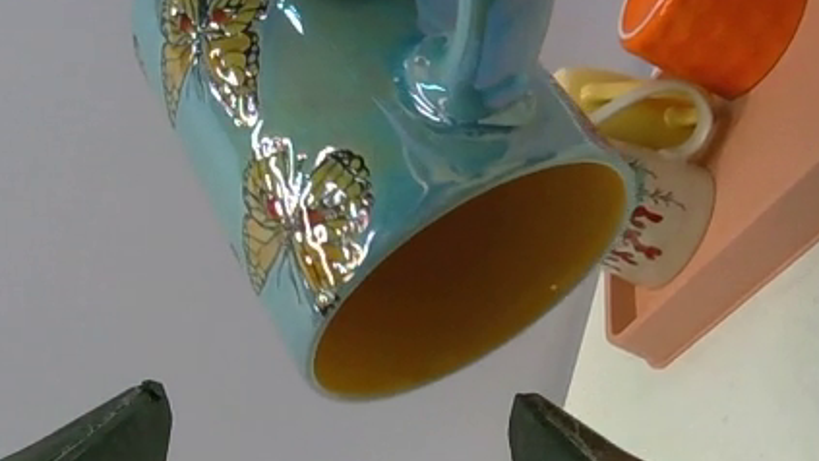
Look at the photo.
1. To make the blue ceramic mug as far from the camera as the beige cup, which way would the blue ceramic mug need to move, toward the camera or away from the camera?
Away from the camera
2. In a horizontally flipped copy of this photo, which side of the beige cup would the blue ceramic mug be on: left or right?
Right
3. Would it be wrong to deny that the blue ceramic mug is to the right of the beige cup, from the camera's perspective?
No
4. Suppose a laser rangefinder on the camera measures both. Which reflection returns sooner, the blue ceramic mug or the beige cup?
The blue ceramic mug
